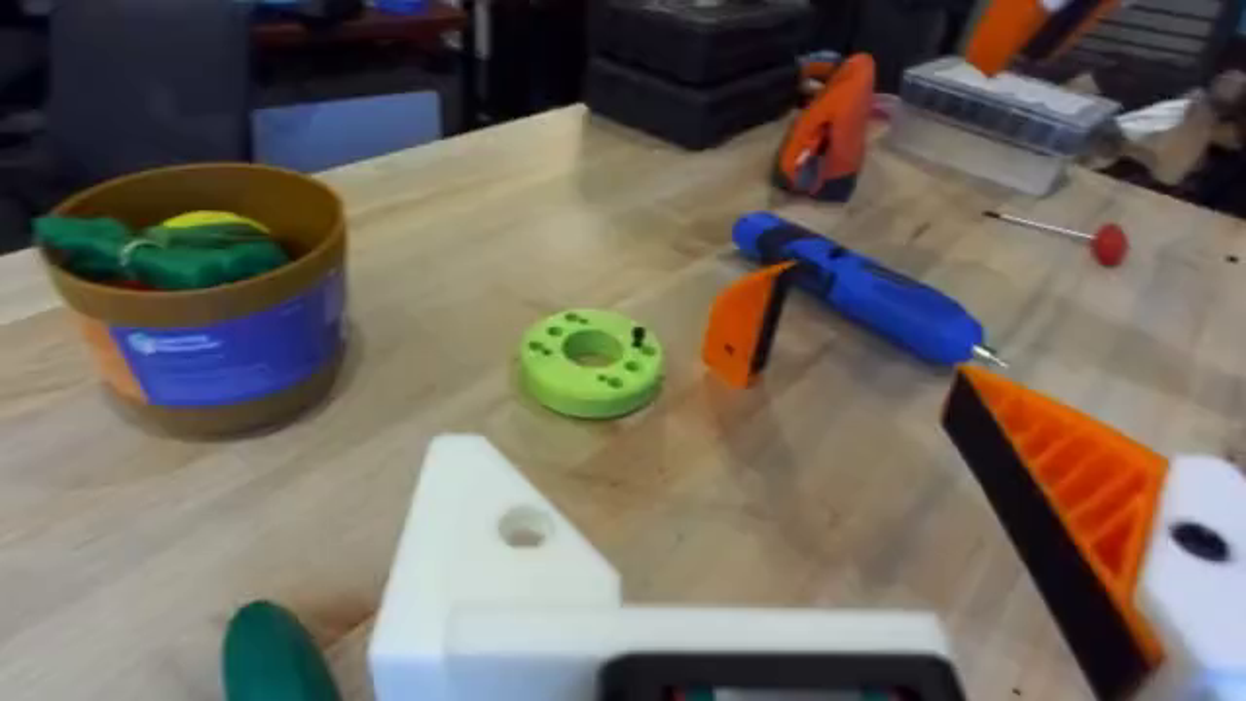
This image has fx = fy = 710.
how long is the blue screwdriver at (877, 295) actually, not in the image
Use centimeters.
22.2 centimeters, roughly.
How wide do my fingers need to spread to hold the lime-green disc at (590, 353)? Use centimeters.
That'd be about 8.6 centimeters.
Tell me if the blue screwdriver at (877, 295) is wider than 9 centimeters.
no
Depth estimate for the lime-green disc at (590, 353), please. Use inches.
Roughly 18.1 inches from the viewpoint.
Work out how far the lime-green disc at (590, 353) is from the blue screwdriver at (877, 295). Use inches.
I'd say 8.1 inches.
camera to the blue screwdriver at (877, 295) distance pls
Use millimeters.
It's about 493 millimeters away.
